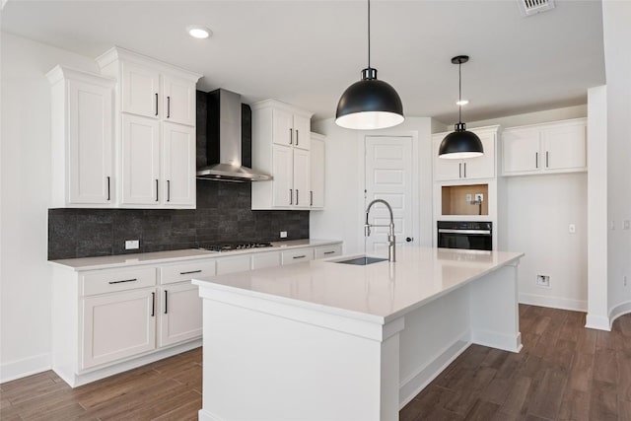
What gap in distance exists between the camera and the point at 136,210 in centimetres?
353

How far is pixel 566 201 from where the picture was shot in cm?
481

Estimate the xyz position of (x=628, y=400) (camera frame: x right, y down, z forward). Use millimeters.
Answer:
(2079, 1264, 2490)

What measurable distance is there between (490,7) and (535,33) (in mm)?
599

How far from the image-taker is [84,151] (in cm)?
294

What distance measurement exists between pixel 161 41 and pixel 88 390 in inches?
103

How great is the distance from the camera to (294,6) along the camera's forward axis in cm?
241

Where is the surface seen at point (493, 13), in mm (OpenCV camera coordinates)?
(1187, -1315, 2500)

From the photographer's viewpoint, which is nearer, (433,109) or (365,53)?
(365,53)

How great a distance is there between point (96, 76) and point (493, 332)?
404cm

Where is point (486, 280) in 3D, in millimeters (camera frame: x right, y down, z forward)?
(1585, 649, 3475)

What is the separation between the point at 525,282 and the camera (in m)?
5.09

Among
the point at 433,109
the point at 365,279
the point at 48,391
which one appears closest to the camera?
the point at 365,279

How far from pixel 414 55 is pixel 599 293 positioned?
3252mm

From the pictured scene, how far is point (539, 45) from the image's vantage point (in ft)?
9.79

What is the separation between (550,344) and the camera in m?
3.53

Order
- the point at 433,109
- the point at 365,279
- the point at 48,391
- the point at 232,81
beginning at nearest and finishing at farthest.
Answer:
1. the point at 365,279
2. the point at 48,391
3. the point at 232,81
4. the point at 433,109

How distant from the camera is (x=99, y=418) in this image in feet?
7.55

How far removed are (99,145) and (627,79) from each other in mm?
5590

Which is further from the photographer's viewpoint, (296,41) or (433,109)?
(433,109)

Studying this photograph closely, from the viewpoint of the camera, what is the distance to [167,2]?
235 centimetres

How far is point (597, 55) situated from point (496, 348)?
106 inches

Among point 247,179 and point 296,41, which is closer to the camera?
point 296,41
